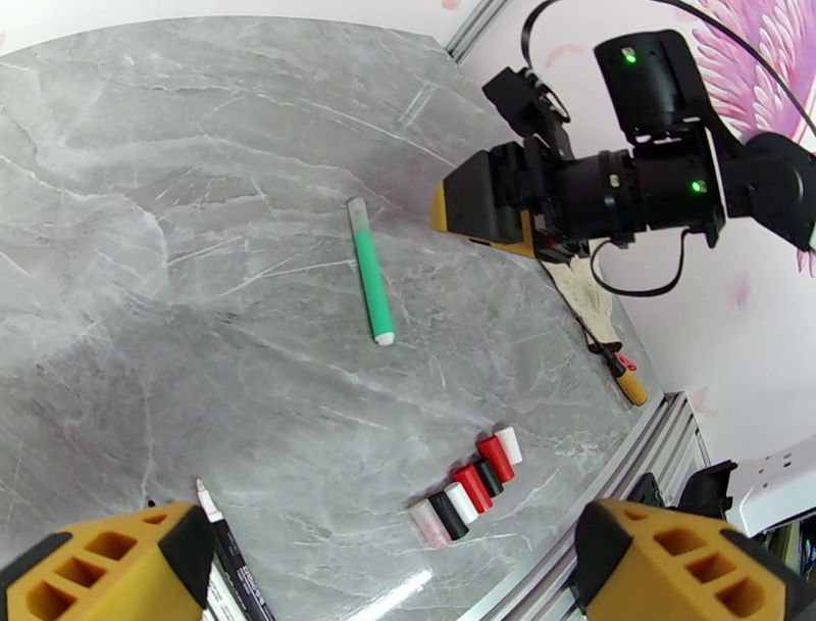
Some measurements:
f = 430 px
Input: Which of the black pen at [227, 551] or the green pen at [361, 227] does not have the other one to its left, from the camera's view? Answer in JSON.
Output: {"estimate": "the black pen"}
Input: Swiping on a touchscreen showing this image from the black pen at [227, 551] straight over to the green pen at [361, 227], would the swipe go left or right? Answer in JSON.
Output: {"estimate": "right"}
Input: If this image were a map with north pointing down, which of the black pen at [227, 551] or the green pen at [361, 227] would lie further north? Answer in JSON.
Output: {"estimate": "the black pen"}
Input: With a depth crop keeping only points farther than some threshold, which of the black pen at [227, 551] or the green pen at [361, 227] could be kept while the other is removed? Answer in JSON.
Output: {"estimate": "the green pen"}
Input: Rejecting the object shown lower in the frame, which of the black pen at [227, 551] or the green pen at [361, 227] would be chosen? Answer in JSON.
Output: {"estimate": "the green pen"}
